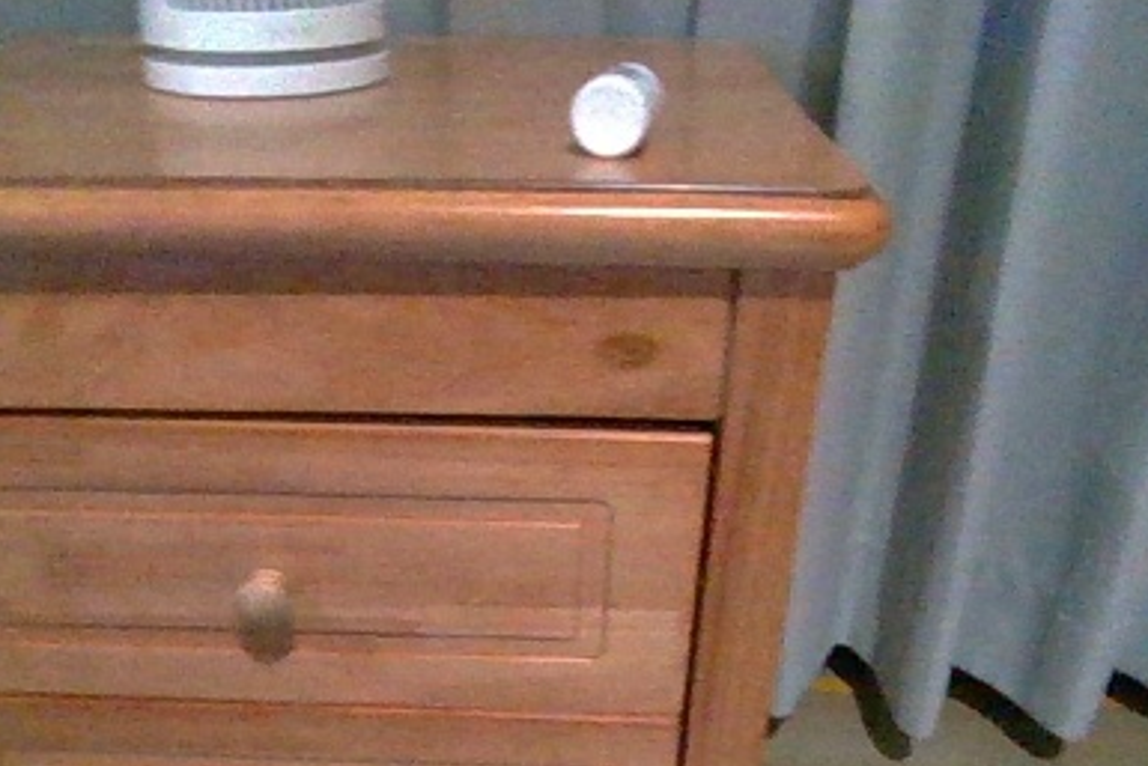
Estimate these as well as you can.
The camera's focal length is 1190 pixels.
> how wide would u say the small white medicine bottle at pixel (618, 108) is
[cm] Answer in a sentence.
The estimated width of the small white medicine bottle at pixel (618, 108) is 3.2 centimeters.
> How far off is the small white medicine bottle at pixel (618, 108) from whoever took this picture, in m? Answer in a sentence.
The camera sees the small white medicine bottle at pixel (618, 108) at a depth of 0.455 meters.
